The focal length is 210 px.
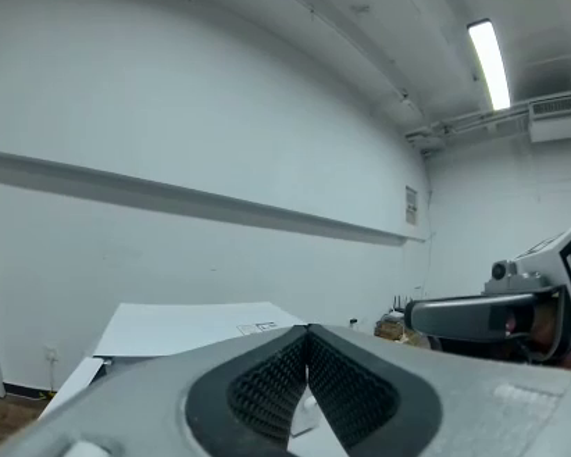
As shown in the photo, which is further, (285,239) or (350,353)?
(285,239)

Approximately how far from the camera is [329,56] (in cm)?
174.2

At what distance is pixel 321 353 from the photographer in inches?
3.62

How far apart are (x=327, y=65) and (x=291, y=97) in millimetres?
765

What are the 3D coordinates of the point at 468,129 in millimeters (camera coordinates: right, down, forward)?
(2611, -1435, 2185)

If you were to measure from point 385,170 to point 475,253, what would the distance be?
6.511 feet

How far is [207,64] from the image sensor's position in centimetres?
124.2

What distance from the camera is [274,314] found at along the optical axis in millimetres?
552

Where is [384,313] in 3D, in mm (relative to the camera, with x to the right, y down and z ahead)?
(1332, 1182, 2578)

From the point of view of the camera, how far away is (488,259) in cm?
227.4

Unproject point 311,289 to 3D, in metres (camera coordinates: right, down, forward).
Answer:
(0.240, 0.574, 1.908)

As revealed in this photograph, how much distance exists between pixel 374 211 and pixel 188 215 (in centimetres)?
186.8

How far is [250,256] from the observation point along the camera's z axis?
1591 millimetres

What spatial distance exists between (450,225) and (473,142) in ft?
4.871

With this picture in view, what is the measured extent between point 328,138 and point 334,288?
1492 mm

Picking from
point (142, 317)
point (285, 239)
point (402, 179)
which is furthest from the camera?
point (402, 179)

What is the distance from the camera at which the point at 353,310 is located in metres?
2.231

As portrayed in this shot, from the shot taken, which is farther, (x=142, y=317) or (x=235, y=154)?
(x=235, y=154)

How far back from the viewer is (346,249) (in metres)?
2.170

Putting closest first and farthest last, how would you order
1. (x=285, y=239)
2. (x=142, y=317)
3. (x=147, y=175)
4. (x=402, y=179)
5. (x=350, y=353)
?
1. (x=350, y=353)
2. (x=142, y=317)
3. (x=147, y=175)
4. (x=285, y=239)
5. (x=402, y=179)

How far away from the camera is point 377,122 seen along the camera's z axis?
2352mm

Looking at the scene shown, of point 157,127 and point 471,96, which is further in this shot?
point 471,96

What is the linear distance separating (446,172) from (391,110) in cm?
158.6
